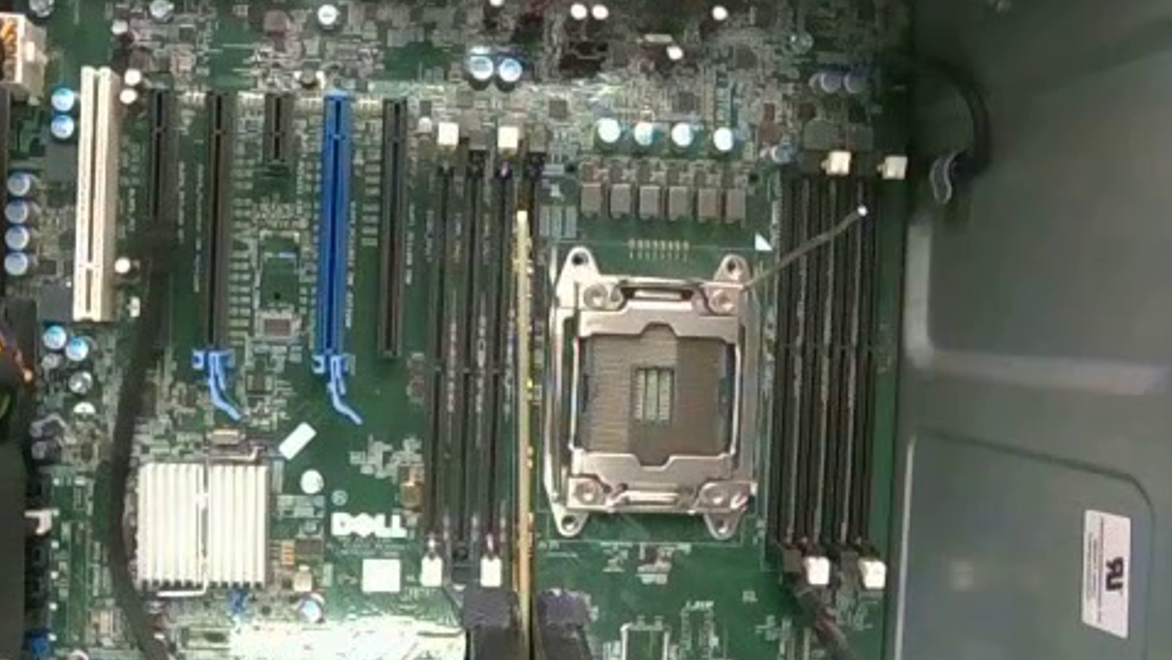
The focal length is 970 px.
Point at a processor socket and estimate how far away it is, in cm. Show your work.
Position in the image: (650, 388)
Edges: (648, 511), (654, 278)
Apparent size = sqrt((654 - 648)**2 + (511 - 278)**2) = 233 px
Physical size ~ 8.4 cm
Depth = focal length * physical size / apparent size = 970 * 8.4 / 233 = 35.0 cm
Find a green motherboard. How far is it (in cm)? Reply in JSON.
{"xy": [391, 401], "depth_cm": 34.7}
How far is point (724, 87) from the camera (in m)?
0.351
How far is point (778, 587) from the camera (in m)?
0.355
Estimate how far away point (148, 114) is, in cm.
33.4
